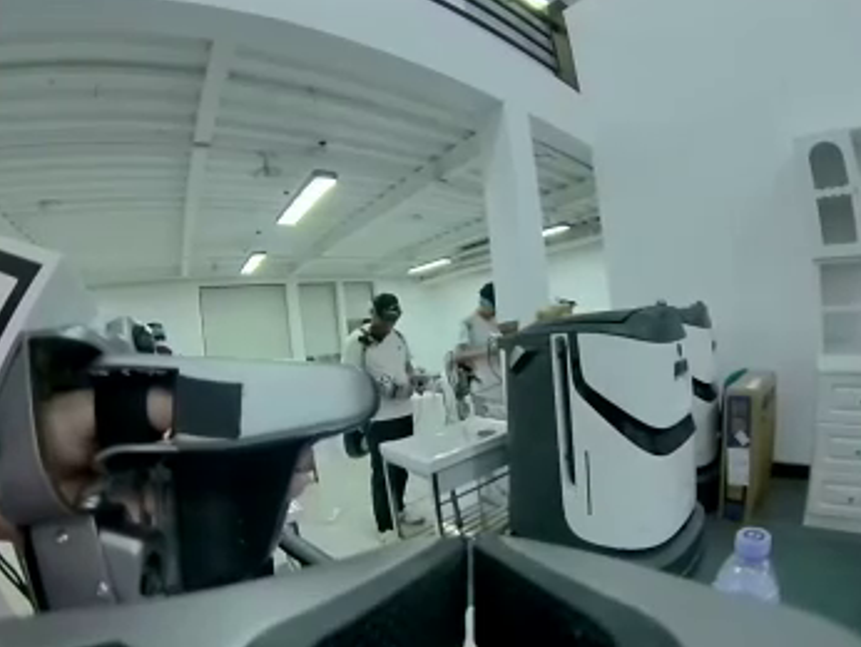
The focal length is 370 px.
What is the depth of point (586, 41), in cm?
233.5
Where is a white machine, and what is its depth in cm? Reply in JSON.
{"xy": [600, 384], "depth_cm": 119.2}
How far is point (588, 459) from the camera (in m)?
1.221
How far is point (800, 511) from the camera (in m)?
1.398
